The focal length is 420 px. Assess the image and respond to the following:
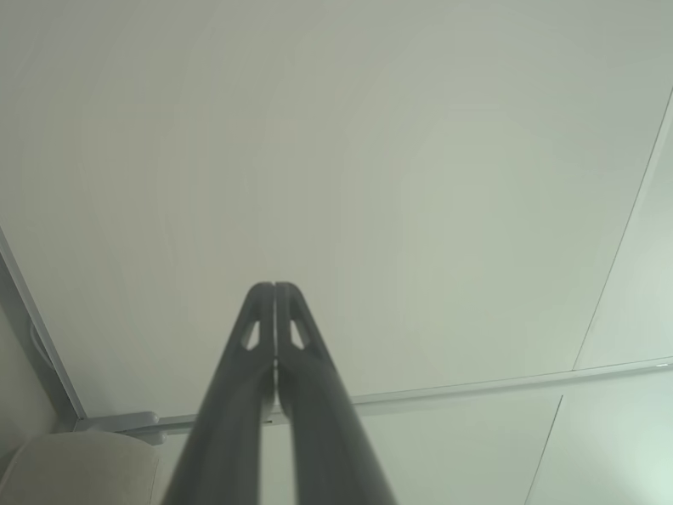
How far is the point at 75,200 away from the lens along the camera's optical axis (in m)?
0.65

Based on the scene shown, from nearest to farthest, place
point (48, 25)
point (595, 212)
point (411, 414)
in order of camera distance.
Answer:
point (48, 25)
point (595, 212)
point (411, 414)

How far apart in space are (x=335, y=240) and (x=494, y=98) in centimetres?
35.0

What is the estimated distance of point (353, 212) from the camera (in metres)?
0.76

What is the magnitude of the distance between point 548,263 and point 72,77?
36.19 inches

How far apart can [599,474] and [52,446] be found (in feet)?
4.66

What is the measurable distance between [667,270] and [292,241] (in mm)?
804

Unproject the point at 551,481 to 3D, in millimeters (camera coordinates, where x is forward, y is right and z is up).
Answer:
(1231, 614, -659)

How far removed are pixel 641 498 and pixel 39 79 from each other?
1875mm

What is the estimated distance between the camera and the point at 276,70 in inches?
24.66

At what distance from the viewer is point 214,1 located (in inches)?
22.34

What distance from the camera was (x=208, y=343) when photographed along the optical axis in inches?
32.76

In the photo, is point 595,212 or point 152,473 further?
point 595,212

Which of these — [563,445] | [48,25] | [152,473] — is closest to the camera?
[48,25]

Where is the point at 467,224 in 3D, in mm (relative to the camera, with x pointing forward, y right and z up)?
(818, 244, 51)

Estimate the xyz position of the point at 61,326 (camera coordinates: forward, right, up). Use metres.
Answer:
(0.748, -0.540, -0.145)

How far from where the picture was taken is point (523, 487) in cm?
123.5

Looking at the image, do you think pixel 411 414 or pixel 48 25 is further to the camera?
pixel 411 414

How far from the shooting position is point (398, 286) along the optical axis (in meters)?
0.85

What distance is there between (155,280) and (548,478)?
120.8 cm

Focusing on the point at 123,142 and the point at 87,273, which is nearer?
the point at 123,142

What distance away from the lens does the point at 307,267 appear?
797 mm

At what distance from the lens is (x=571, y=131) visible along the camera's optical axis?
2.513 feet
